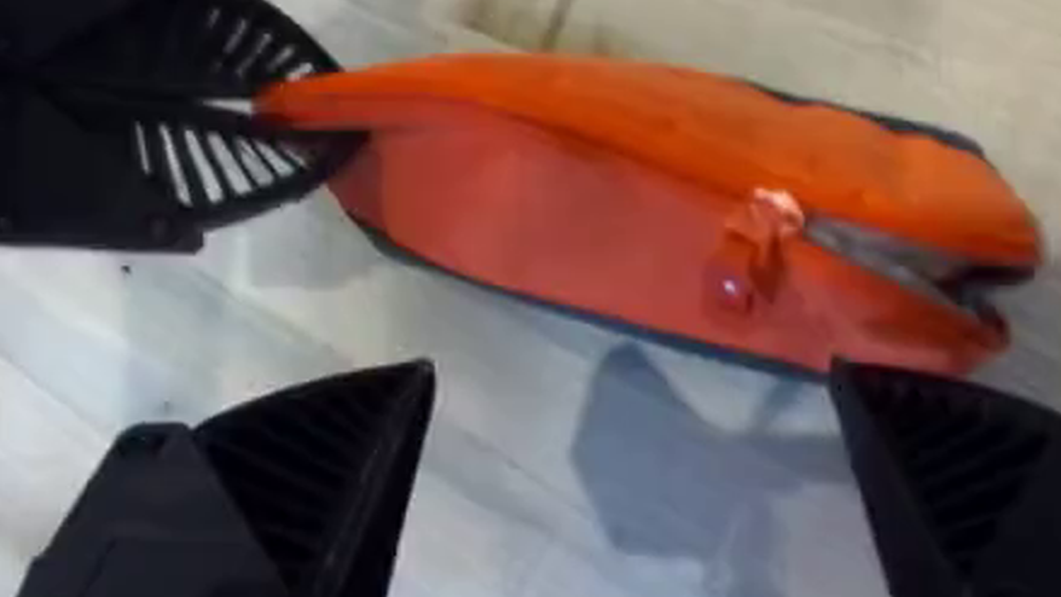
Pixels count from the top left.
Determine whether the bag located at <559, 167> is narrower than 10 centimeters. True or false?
True.
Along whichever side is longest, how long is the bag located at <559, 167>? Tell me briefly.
19.9 centimeters end to end.
